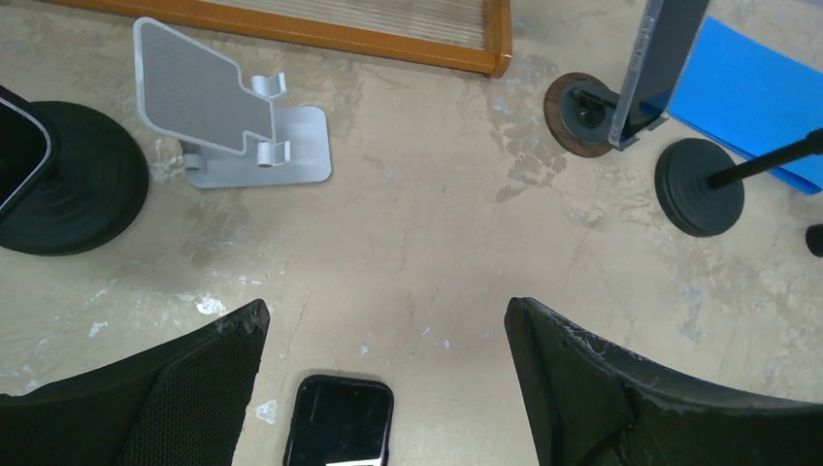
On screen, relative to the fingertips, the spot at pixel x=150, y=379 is lower.
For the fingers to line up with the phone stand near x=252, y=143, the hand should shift 4.1 inches left.
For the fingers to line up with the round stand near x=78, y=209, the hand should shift 9.0 inches left.
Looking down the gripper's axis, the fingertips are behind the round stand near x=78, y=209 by 5.0 inches.
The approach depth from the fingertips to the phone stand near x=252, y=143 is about 6.1 inches.
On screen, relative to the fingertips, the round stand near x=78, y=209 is higher.
